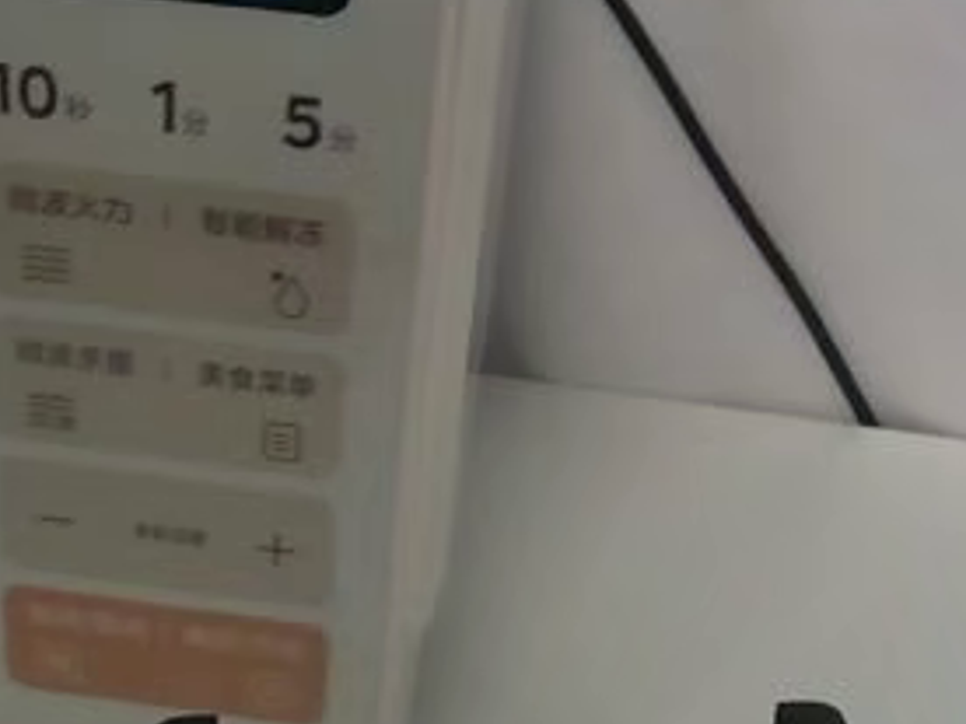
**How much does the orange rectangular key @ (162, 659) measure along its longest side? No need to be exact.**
2 inches

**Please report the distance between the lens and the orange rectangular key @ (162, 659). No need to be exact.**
10 inches

